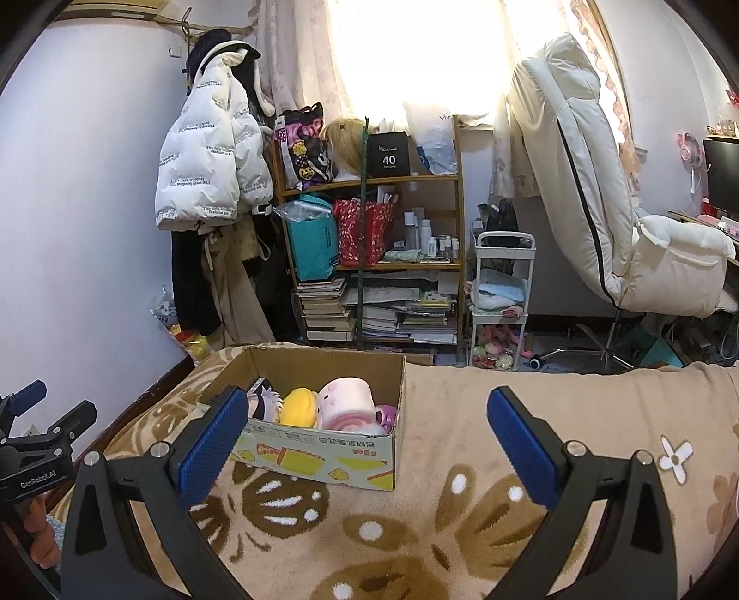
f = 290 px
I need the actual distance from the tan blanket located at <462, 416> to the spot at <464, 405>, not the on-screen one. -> 1.0 in
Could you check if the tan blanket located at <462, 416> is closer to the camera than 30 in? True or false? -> true
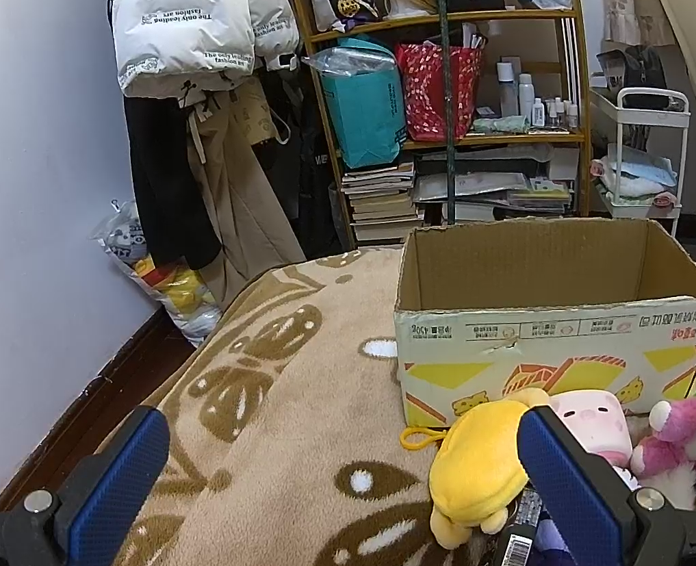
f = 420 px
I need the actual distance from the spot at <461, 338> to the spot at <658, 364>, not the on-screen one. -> 6.2 in
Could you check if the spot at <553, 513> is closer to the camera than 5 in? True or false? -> true
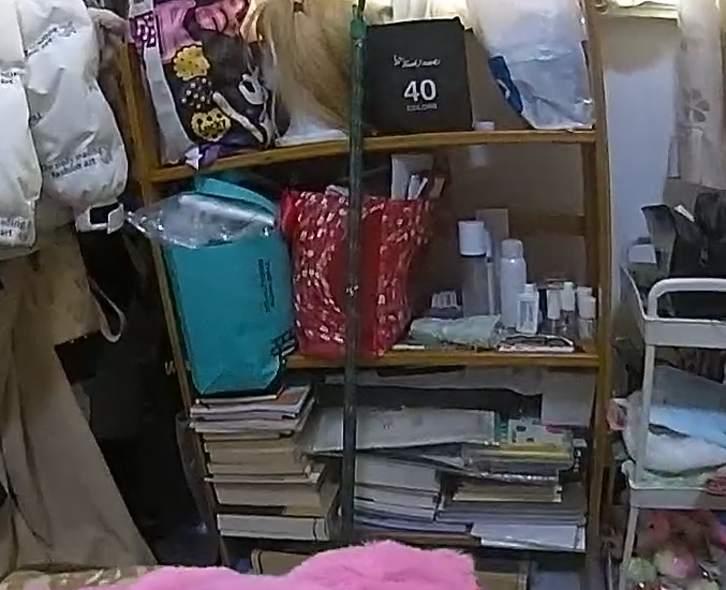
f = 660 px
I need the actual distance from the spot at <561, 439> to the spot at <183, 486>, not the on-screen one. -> 26.6 in
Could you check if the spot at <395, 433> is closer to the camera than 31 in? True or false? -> false
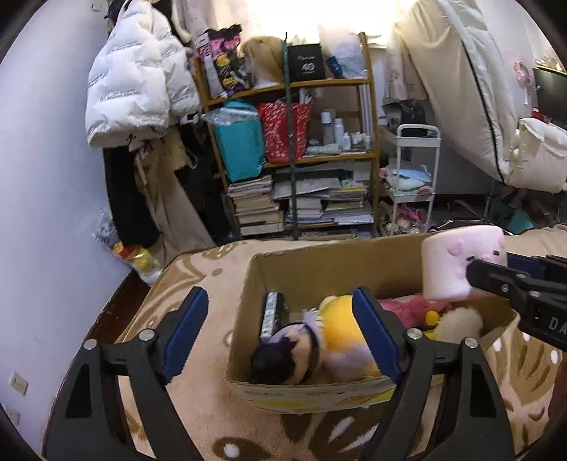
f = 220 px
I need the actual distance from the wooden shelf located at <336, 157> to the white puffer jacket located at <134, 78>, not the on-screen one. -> 31.5 in
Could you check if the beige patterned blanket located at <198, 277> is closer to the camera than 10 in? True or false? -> false
